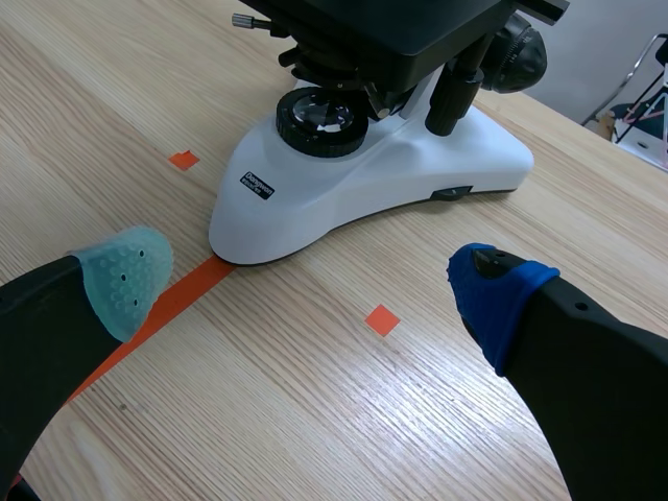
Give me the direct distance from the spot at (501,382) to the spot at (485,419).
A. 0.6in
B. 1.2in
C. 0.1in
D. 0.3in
B
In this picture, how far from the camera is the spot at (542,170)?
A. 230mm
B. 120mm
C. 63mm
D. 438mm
D
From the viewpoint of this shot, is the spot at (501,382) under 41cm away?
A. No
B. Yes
B
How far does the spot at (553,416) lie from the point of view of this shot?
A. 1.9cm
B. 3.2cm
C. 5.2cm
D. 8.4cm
D
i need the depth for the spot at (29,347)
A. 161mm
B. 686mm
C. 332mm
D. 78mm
D
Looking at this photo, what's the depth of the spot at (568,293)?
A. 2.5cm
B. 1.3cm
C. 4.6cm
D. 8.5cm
D
